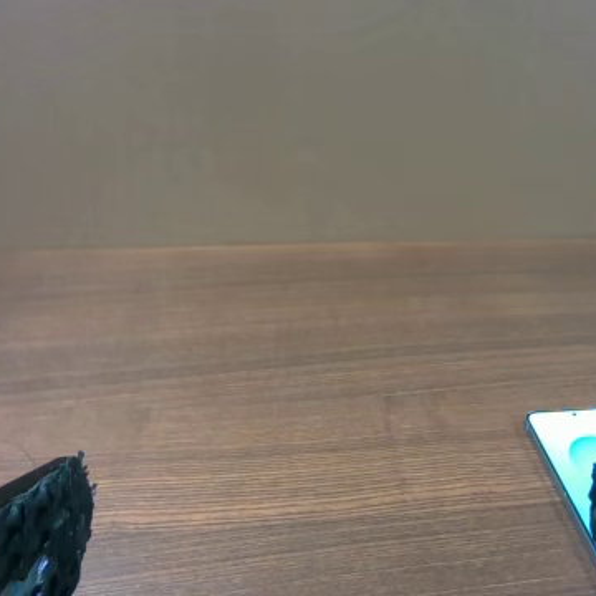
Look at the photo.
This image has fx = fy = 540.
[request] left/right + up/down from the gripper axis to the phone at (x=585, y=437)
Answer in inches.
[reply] right: 5.9, down: 6.3
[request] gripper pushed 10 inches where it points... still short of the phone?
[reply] no
